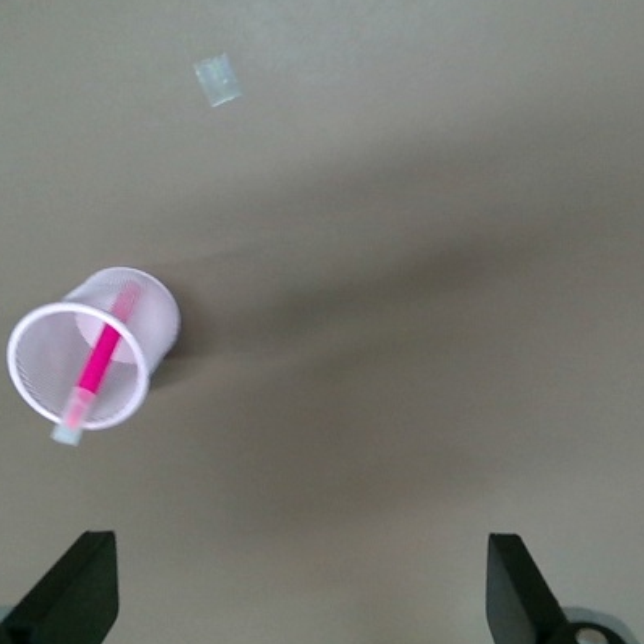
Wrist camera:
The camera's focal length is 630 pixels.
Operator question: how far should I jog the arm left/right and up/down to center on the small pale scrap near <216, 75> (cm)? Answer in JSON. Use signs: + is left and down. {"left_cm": 8, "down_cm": -20}
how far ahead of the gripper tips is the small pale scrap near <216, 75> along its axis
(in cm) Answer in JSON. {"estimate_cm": 29}
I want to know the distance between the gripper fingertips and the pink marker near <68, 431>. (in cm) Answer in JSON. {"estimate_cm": 30}
